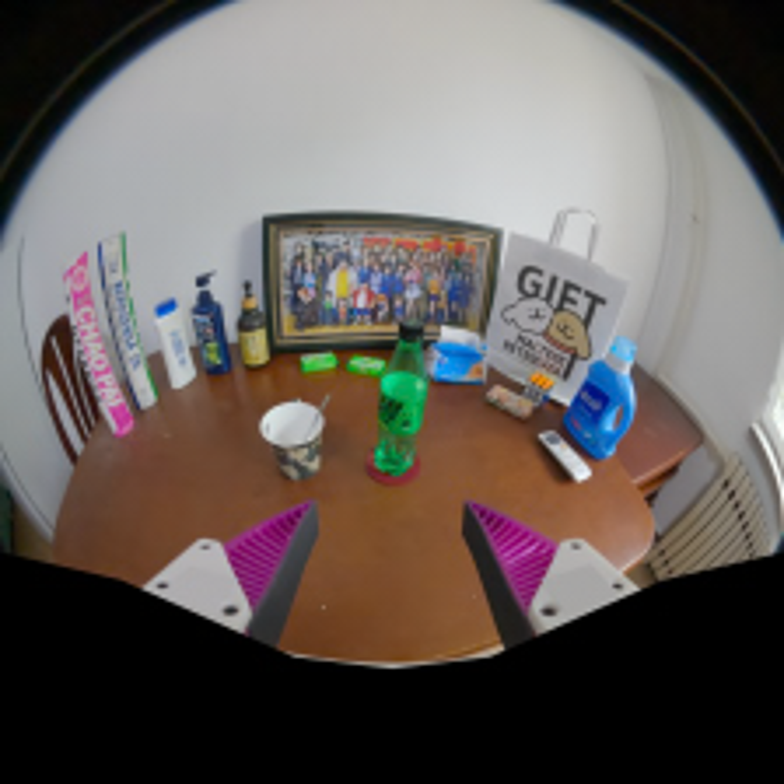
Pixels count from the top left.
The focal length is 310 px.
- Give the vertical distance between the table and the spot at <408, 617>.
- It's 0.0 centimeters up.
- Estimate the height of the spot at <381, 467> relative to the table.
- It's 1.7 centimeters up.
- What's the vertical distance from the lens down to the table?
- It's 39.1 centimeters up.
